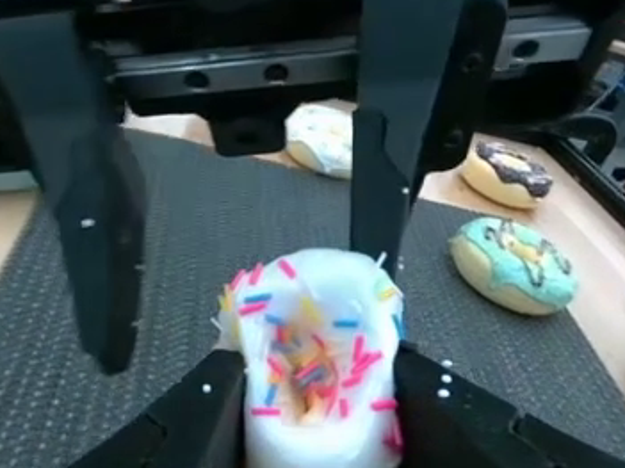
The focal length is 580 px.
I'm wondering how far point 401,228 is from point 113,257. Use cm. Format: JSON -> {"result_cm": 5.7}
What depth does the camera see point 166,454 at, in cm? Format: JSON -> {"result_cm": 6.1}
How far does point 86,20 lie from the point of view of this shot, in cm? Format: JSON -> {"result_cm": 13.7}
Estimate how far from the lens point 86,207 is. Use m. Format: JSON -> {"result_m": 0.113}
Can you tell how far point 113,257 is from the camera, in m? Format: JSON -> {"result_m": 0.113}
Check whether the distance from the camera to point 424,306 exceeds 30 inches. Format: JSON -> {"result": false}
